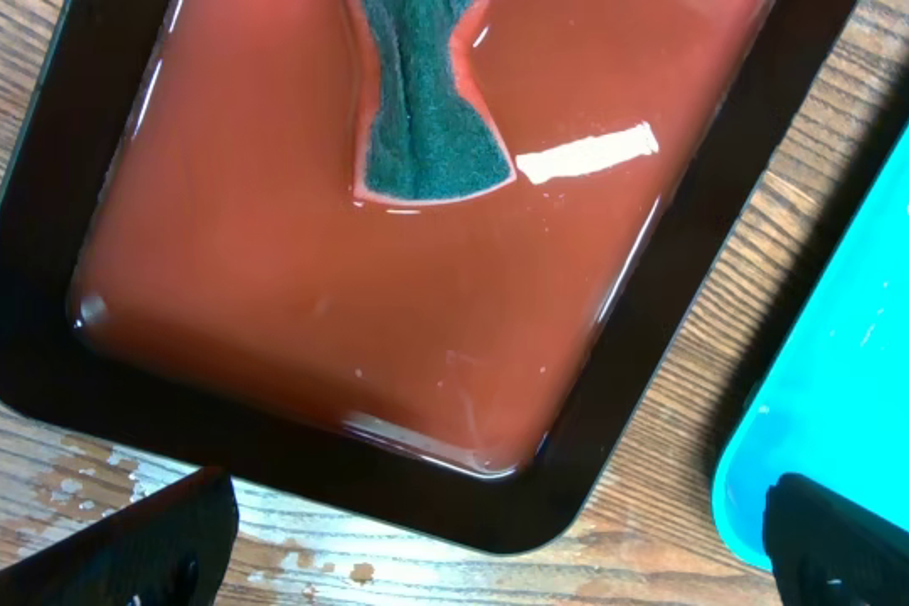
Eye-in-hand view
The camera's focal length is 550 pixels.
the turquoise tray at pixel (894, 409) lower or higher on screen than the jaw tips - higher
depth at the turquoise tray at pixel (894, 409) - 0.256 m
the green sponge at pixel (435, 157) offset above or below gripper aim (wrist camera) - 0.040 m up
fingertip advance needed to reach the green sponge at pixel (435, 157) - 0.092 m
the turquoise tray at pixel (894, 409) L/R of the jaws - right
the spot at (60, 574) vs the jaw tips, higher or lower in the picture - lower
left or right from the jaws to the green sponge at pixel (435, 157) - left
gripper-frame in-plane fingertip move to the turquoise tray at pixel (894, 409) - 0.187 m right, 0.085 m down
